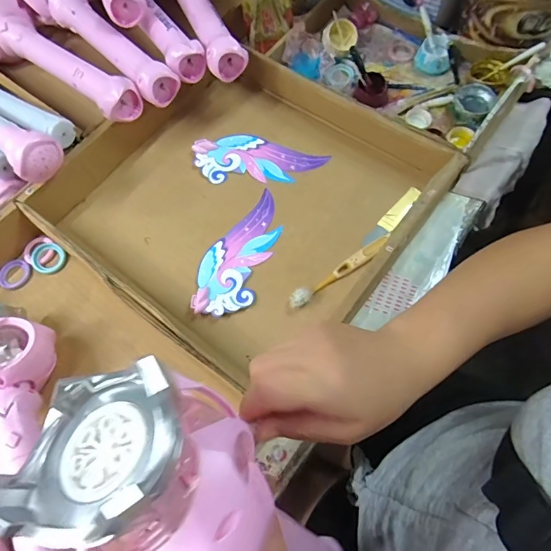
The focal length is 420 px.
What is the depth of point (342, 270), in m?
0.458
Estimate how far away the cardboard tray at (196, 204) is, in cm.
50.0
